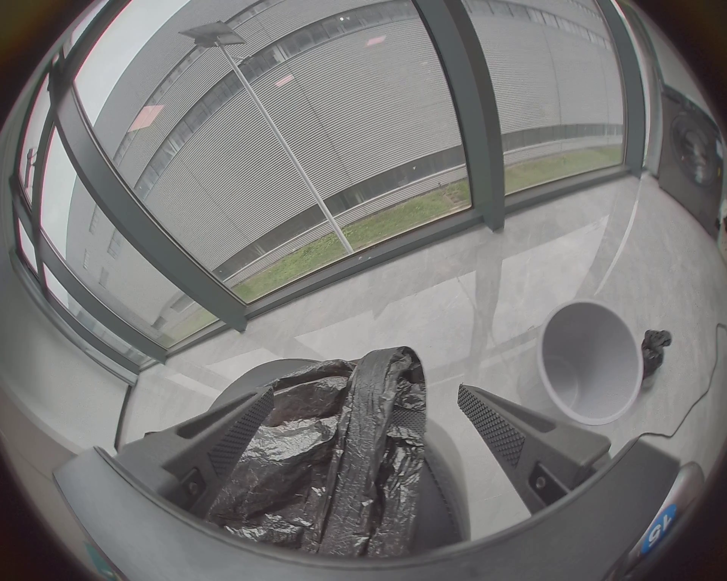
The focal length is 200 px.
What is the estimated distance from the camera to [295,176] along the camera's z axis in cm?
65.9

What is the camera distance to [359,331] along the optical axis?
0.738m

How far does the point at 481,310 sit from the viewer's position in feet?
1.918

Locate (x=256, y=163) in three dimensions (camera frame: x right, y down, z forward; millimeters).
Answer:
(-400, -477, 595)

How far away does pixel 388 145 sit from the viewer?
61.7 centimetres

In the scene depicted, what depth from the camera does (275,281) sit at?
101.5 centimetres

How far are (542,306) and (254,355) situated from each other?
1223mm

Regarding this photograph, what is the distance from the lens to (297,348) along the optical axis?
0.808m

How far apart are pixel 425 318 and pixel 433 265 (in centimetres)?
25.7

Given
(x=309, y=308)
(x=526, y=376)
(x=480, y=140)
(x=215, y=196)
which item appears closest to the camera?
(x=526, y=376)

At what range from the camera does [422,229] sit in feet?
2.925

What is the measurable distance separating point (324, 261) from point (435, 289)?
0.546 meters

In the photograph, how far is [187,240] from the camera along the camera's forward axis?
74.6 cm

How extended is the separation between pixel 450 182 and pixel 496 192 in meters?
0.202

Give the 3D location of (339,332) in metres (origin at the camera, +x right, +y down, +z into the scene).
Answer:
(-0.096, 0.163, 0.772)

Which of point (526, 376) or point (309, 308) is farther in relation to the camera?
point (309, 308)

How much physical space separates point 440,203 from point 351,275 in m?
0.542

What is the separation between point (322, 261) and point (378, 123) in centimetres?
65.4

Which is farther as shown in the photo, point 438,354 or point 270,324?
point 270,324

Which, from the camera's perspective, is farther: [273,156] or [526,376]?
[273,156]

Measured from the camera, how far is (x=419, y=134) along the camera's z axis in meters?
0.592

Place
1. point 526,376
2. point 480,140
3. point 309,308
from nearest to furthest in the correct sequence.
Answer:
point 526,376 → point 480,140 → point 309,308

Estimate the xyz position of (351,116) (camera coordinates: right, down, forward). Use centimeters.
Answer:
(-4.0, -60.1, 53.1)
